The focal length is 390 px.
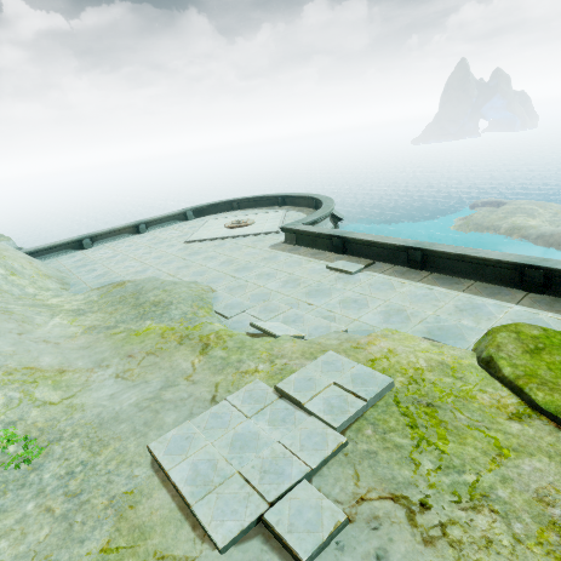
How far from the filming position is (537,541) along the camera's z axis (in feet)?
15.9

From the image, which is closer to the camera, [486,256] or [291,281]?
[486,256]

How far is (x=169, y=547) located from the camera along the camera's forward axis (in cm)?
530

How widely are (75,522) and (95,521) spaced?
0.95 ft

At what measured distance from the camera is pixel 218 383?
331 inches

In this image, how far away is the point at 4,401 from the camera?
8.05 metres

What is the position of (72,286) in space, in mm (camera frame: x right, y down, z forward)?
(-9638, 240, 17691)

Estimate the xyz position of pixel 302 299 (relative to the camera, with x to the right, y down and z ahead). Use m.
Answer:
(0.71, 0.61, 13.11)

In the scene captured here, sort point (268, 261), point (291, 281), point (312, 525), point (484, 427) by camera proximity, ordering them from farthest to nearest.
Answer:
point (268, 261) > point (291, 281) > point (484, 427) > point (312, 525)

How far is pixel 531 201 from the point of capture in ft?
177

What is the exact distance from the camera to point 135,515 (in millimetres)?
5758

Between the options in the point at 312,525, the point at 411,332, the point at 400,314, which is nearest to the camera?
the point at 312,525

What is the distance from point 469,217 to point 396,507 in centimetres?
5464

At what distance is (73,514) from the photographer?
5867 millimetres

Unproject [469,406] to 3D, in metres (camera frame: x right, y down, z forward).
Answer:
(3.19, 2.10, 6.88)

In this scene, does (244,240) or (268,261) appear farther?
(244,240)

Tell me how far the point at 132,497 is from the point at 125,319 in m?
6.99

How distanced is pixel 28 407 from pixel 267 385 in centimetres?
492

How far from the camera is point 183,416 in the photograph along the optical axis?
24.8 ft

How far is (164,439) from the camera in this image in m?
6.89

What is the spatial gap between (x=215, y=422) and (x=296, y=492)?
6.91ft

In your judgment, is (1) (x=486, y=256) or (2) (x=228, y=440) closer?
(2) (x=228, y=440)

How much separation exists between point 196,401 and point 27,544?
3.23 metres
